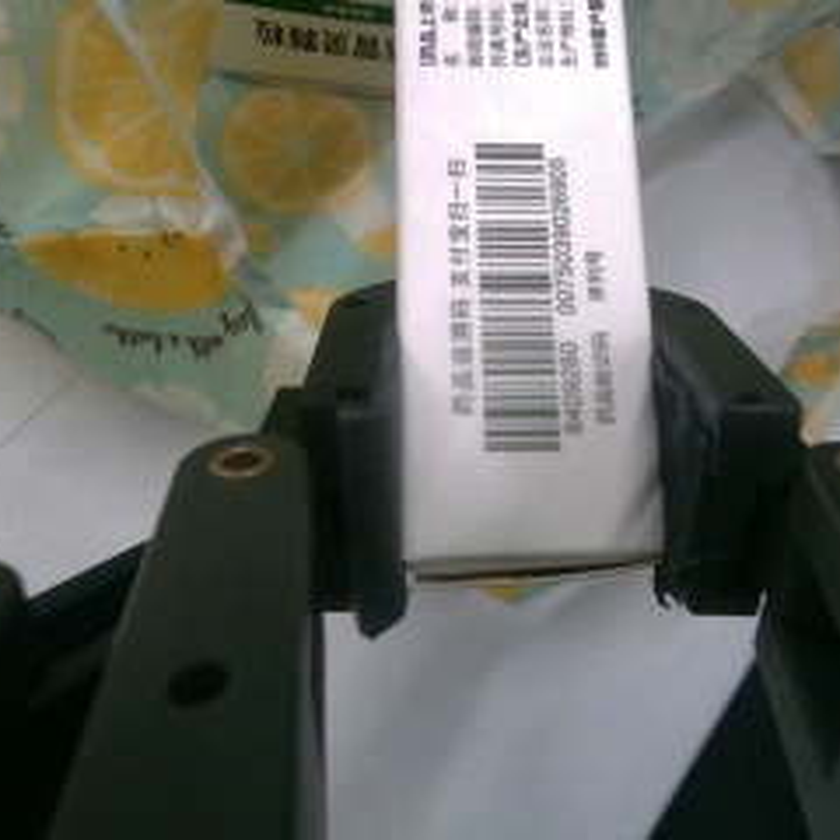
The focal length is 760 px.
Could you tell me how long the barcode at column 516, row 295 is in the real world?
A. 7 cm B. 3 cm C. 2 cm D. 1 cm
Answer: B
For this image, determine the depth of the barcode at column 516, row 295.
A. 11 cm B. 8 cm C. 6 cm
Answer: B
